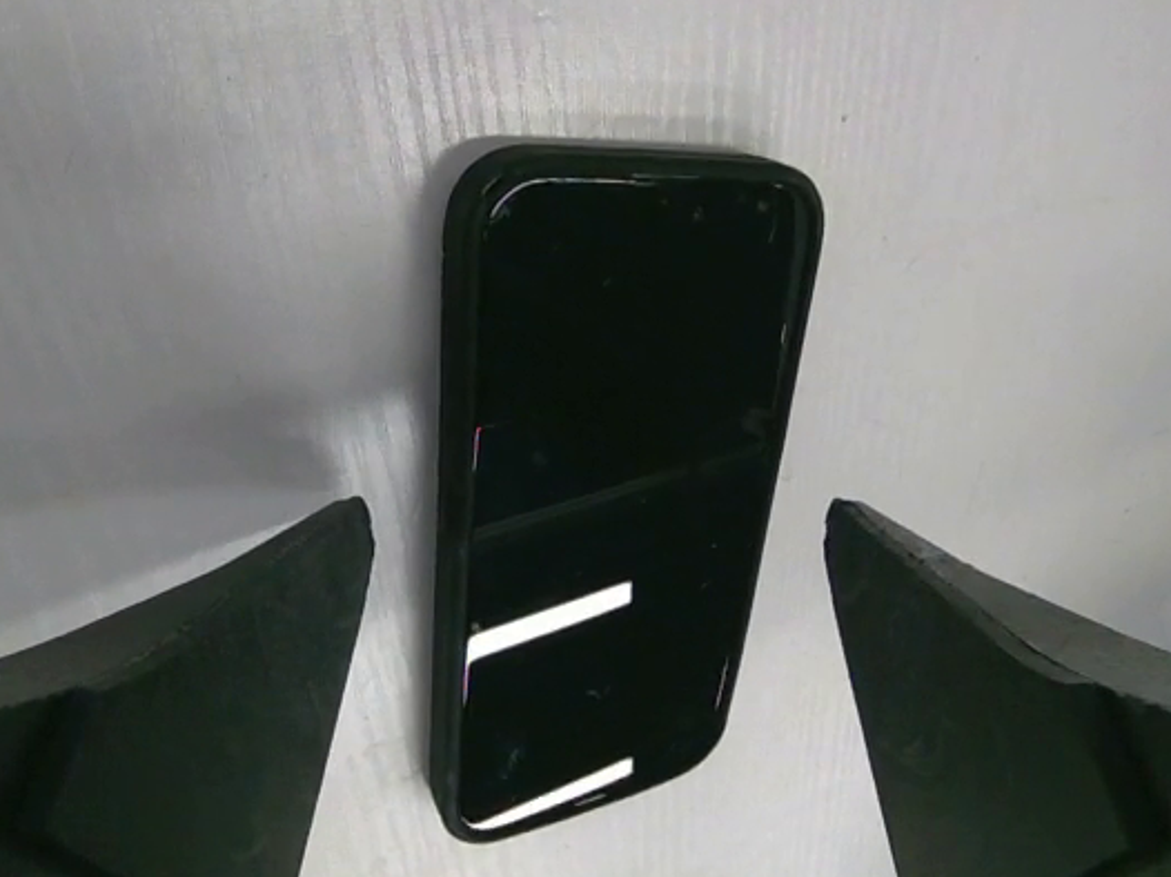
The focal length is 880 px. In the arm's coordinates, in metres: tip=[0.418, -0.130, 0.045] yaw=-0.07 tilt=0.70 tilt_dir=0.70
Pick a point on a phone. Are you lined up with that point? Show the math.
Phone: pixel (624, 484)
Where the gripper would land, going straight down: (544, 475)
Gap right in the picture ≈ 0.018 m
Gap up in the picture ≈ -0.007 m
Picture right, in the arm's axes = (cos(yaw), sin(yaw)) = (cos(-0.07), sin(-0.07)) = (0.998, -0.070)
Picture up, in the arm's axes = (-sin(yaw), cos(yaw)) = (0.070, 0.998)
Move = gap right × picture right + gap up × picture up = 0.018 × (0.998, -0.070) + (-0.007) × (0.070, 0.998) = (0.017, -0.008) m
New position = tip + move = (0.418, -0.130) + (0.017, -0.008) = (0.435, -0.138) m
Distance to move = √(0.017² + (-0.008)²) = 0.019 m
Lined up (within 0.02 m)? 0.019 < 0.02, so yes
